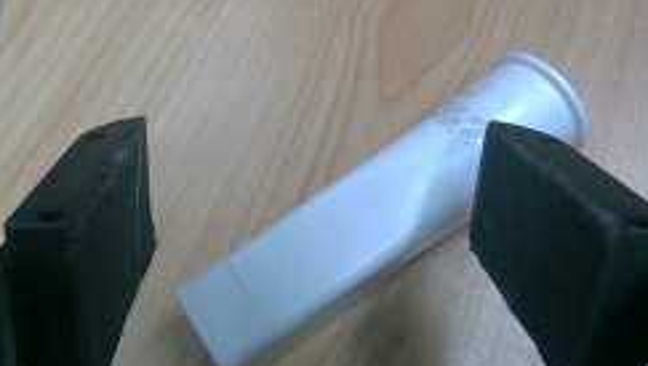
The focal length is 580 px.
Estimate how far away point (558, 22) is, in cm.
15.6
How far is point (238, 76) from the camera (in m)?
0.157
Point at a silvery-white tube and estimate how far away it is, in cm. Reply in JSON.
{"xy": [270, 292], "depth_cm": 10.9}
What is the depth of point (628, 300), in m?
0.068
